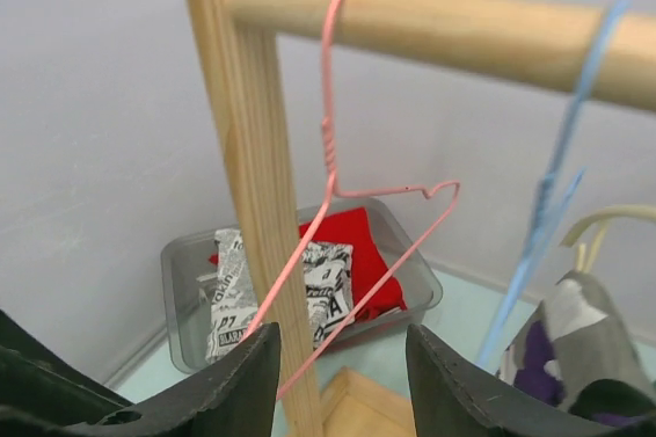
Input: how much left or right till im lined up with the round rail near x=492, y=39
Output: It's 5.4 centimeters to the right.
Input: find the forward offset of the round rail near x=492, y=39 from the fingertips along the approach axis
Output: Close to 8.9 centimeters.
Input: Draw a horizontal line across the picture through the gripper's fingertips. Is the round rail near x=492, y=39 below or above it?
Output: The round rail near x=492, y=39 appears above the gripper's fingertips in the picture.
